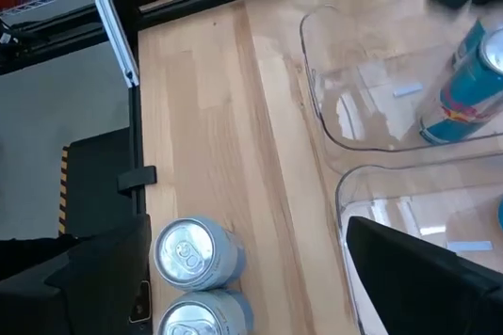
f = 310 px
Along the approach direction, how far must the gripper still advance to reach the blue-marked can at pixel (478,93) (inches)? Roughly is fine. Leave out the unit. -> 6
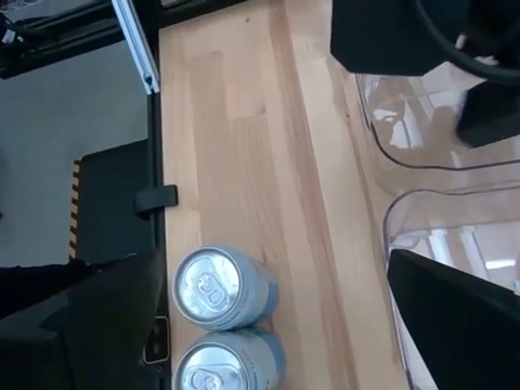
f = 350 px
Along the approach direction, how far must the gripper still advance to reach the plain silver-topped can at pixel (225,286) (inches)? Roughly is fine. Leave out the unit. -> 5
